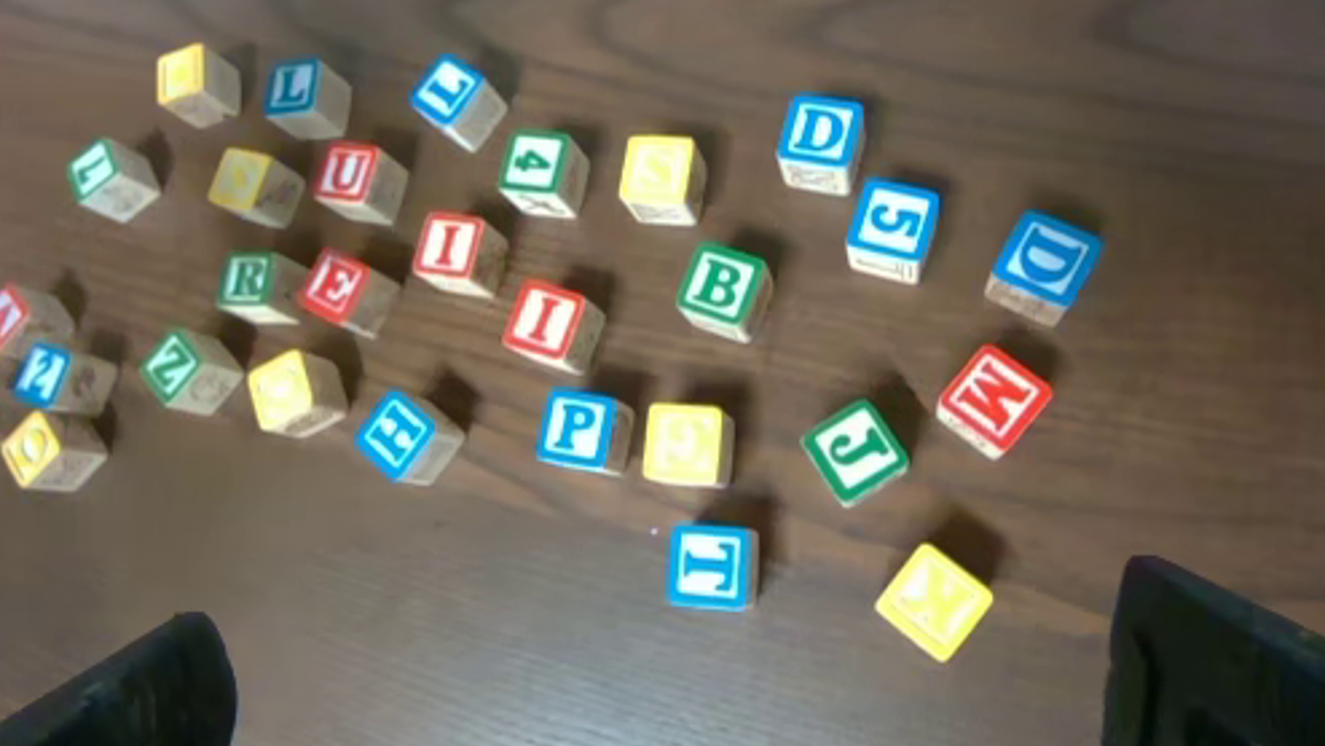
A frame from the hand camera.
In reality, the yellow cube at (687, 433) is 3.3 cm wide.
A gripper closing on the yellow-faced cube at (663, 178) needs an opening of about 3.5 cm.
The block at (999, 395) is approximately 2.8 cm in width.
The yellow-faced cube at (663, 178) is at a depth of 37.6 cm.
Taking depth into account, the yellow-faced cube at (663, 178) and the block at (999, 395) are 16.2 cm apart.
